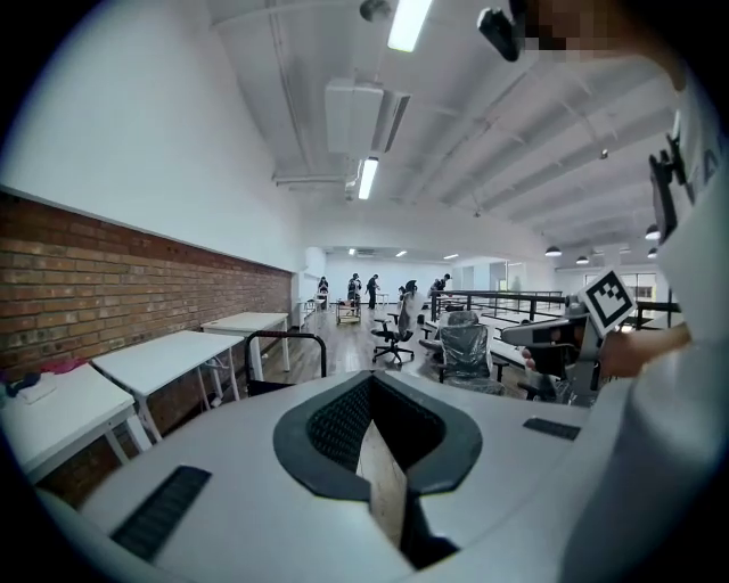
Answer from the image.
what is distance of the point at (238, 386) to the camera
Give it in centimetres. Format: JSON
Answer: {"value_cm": 143.3}
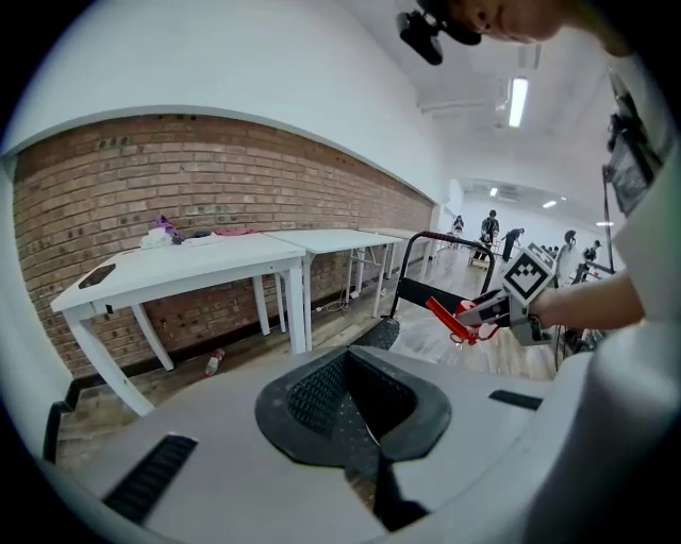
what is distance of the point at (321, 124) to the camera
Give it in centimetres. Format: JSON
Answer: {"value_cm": 85.9}
